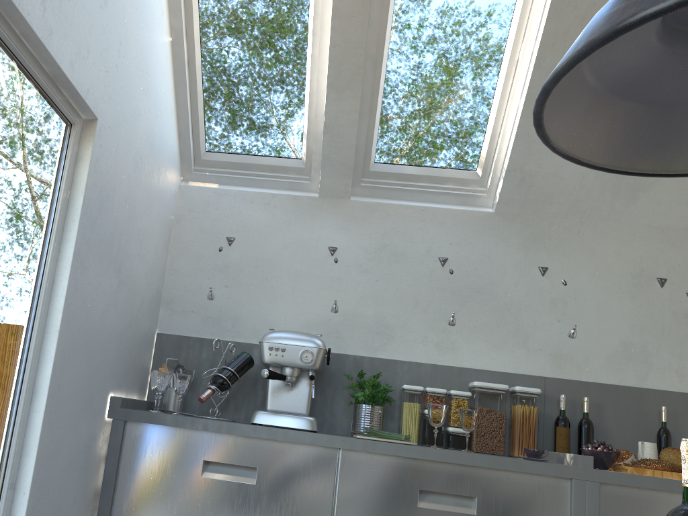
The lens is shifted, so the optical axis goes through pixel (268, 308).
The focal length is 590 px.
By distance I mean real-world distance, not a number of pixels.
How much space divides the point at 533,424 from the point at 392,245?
117 centimetres

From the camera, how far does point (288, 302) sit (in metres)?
3.25

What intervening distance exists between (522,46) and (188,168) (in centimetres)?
187

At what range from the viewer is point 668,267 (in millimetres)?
3121

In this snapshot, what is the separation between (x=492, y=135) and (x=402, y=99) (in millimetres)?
515

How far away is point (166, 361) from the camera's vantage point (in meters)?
3.14

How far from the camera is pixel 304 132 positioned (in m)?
3.31

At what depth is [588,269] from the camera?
3.15 meters

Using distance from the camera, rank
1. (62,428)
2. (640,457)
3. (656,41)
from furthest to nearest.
1. (640,457)
2. (62,428)
3. (656,41)

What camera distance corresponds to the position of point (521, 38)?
2866 mm

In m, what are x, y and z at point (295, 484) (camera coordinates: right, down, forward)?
(0.10, 0.76, 2.54)

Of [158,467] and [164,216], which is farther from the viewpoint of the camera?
[164,216]

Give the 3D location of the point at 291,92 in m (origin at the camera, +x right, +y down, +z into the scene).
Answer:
(0.12, -1.18, 3.21)

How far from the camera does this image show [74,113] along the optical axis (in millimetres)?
2178

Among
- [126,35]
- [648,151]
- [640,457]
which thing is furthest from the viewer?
[640,457]

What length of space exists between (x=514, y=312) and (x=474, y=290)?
9.4 inches

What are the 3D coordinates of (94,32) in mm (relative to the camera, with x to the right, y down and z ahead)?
(-637, -1007, 2149)

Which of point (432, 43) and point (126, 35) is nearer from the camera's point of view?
point (126, 35)

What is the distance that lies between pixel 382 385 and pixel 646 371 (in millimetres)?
1389

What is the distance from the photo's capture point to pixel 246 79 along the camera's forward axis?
3.21 m

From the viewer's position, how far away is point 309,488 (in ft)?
8.29

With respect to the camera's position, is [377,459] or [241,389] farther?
[241,389]

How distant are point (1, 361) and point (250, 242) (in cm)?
173
